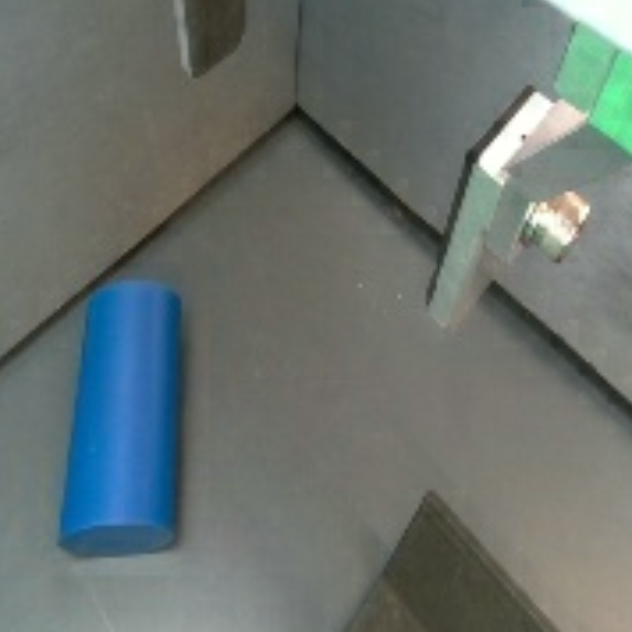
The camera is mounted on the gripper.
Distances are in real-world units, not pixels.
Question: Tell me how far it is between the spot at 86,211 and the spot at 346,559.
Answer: I get 20.8 centimetres.

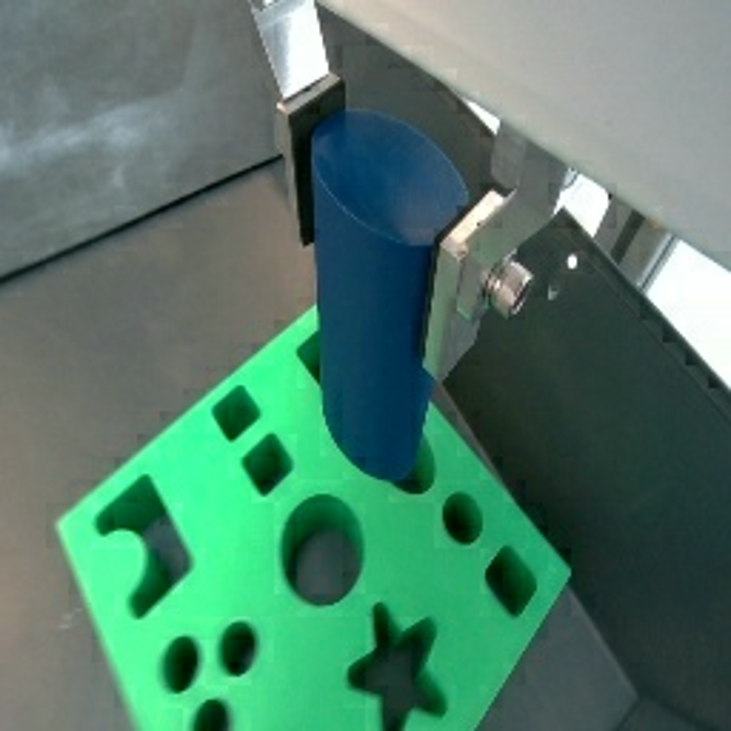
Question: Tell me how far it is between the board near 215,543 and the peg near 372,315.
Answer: I get 19.1 centimetres.

